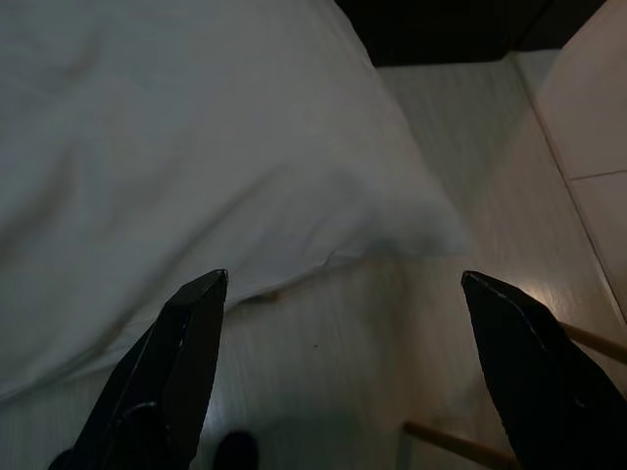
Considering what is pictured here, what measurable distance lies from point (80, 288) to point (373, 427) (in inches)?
21.44

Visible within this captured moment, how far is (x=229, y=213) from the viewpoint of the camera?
231 millimetres

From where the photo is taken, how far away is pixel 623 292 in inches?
30.74

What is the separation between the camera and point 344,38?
0.25 metres

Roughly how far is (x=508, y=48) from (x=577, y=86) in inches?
7.76

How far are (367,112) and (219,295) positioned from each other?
0.17 m

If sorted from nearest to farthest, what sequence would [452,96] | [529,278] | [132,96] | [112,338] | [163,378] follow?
[163,378] < [132,96] < [112,338] < [529,278] < [452,96]

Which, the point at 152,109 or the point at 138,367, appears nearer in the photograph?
the point at 138,367

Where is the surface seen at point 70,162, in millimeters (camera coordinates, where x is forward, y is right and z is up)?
(216, -133, 38)

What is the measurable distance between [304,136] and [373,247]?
0.288 ft

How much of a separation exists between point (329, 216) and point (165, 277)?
0.11 m

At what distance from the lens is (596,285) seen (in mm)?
781

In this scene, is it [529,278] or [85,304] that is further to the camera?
[529,278]

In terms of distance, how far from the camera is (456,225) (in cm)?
26.5

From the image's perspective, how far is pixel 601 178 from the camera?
862 millimetres

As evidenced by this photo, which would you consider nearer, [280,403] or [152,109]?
[152,109]

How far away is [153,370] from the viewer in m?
0.07

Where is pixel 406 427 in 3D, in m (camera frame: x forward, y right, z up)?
(0.639, 0.149, -0.318)

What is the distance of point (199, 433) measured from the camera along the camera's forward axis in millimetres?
86

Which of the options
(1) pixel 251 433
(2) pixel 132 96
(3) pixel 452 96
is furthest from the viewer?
(3) pixel 452 96

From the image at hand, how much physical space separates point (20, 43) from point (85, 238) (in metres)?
0.11

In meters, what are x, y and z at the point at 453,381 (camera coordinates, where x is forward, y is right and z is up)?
(0.675, 0.238, -0.257)

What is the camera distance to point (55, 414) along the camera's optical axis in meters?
0.56
